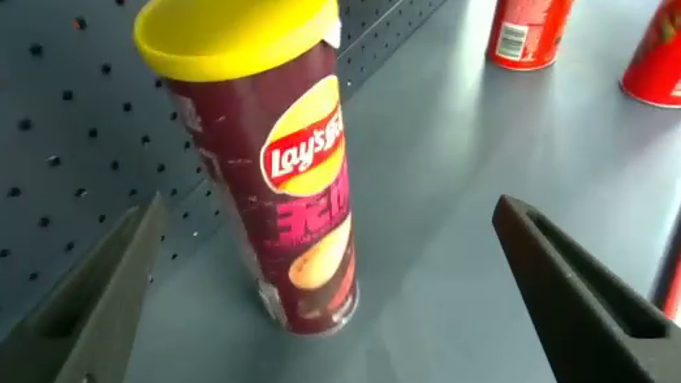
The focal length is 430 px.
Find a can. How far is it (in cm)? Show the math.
Pixel: (533, 7)
Edge pixels: (495, 15), (562, 32)
Apparent size = √((562 - 495)² + (32 - 15)²) = 69 px
Actual size ≈ 6.1 cm
Depth = focal length · actual size / apparent size = 430 · 6.1 / 69 = 38.0 cm
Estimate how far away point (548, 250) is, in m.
0.10
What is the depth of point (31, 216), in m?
0.23
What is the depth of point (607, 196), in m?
0.32
